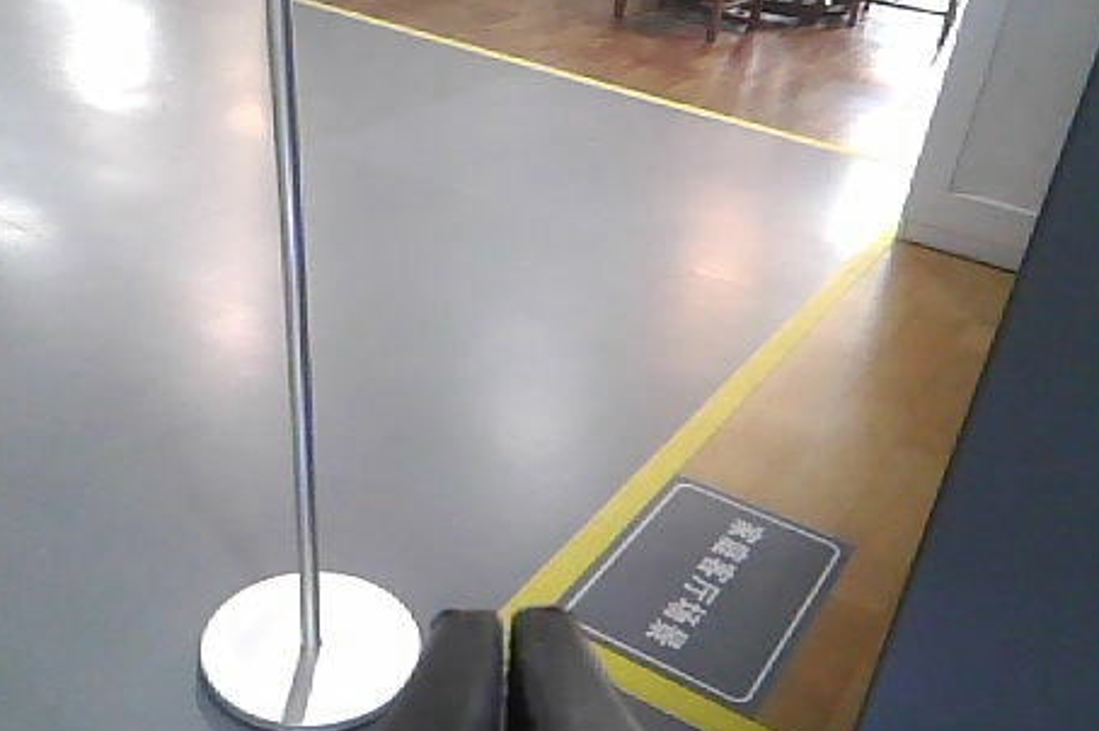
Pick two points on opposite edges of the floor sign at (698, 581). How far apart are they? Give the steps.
Real size ≈ 29.1 cm
Opposite edges: (618, 542), (798, 630)
Size in pixels = √((798 - 618)² + (630 - 542)²) = 200 px
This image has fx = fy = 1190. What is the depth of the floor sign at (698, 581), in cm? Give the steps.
Depth = focal length · real size / size in pixels = 1190 · 29.1 / 200 = 173.1 cm
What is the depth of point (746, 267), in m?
2.74
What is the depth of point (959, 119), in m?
2.81
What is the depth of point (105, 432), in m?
1.95
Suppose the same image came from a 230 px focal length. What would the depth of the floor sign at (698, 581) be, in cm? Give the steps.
Depth = focal length · real size / size in pixels = 230 · 29.1 / 200 = 33.5 cm
